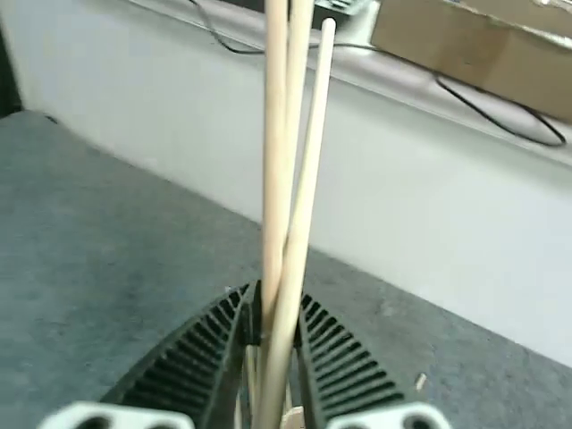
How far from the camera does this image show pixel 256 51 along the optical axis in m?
0.417

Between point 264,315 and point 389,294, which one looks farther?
point 389,294

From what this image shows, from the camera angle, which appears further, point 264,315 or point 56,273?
point 56,273

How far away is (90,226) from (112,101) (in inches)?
7.29

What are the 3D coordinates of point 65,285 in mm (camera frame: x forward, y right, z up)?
(453, -258, -79)

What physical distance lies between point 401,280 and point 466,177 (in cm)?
17.1

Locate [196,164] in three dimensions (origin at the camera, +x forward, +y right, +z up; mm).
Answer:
(570, -142, 71)

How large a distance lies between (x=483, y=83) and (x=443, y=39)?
1.76 inches

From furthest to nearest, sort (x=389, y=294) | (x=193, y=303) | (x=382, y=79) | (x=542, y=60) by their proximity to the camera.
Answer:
(x=389, y=294) → (x=193, y=303) → (x=382, y=79) → (x=542, y=60)

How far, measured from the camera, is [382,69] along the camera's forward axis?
1.105ft

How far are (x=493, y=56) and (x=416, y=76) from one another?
58 mm

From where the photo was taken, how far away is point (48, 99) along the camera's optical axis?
2.136ft

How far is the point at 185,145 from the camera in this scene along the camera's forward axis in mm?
558

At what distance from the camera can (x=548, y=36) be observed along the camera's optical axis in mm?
267

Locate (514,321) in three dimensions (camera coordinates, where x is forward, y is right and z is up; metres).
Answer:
(0.464, 0.250, -0.122)

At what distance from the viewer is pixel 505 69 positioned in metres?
0.294

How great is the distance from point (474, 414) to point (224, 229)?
14.27 inches

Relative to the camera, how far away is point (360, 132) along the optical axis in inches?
16.46

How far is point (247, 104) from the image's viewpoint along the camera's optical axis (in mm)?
468

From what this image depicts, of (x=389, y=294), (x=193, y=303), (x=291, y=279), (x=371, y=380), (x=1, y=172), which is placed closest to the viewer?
(x=371, y=380)

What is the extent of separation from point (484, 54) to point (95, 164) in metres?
0.546

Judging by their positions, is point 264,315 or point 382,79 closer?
point 264,315

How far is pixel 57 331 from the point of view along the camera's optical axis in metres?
0.412
